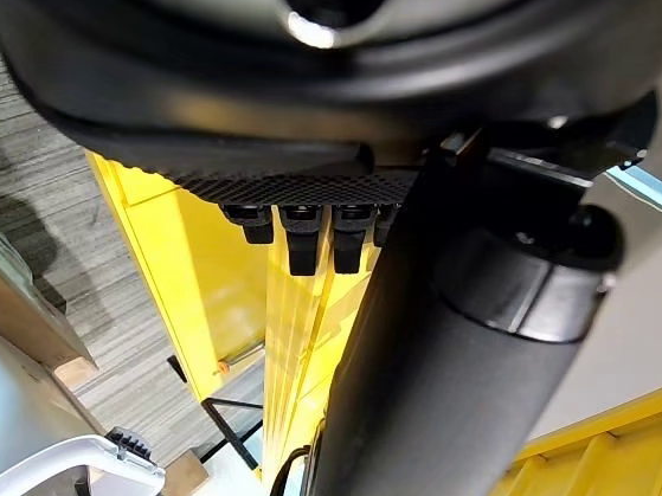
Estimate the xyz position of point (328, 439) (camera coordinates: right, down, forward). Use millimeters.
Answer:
(-1, 50, 89)

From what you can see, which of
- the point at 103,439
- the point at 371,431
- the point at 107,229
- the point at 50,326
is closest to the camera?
the point at 371,431

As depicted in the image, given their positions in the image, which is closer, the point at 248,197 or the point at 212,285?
the point at 248,197

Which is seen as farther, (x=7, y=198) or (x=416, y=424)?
(x=7, y=198)

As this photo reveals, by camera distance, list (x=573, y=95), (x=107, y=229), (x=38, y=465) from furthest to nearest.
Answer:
1. (x=107, y=229)
2. (x=38, y=465)
3. (x=573, y=95)

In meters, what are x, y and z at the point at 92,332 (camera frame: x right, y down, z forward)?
(-0.647, 0.229, 0.952)

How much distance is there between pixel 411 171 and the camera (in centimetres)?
6.5

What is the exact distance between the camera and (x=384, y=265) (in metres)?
0.067

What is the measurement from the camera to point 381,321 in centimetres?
6.8

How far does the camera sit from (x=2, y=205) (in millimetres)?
629

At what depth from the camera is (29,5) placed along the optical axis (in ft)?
0.151

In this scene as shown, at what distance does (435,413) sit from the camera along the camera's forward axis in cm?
6.5

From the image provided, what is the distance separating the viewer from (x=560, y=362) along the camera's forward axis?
0.061 m

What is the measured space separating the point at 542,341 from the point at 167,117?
0.070m

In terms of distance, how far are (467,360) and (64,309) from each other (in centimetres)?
103.4

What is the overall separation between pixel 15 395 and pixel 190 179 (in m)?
0.473

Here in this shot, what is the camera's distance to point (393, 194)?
0.075 metres

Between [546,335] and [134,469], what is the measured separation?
55.1cm

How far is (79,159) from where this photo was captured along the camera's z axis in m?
0.678

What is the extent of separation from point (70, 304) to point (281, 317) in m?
0.865

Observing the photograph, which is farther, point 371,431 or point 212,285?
point 212,285

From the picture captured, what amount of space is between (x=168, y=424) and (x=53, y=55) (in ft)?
6.491

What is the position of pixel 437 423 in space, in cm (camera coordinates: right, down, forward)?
(2.1, 3.4, 6.7)
